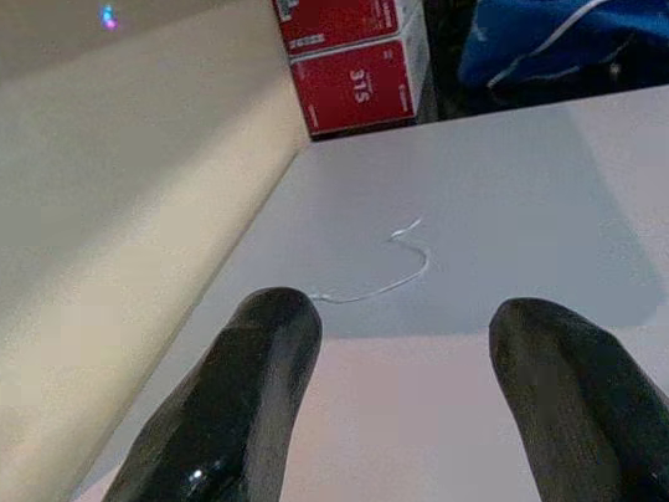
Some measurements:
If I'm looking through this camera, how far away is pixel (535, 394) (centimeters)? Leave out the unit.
8.2
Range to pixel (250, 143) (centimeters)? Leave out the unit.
57.1
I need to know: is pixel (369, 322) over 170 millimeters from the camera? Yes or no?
yes
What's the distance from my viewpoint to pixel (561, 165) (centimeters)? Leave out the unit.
45.5
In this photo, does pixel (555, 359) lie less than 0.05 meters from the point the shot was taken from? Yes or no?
no
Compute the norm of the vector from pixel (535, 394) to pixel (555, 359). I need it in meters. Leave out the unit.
0.011
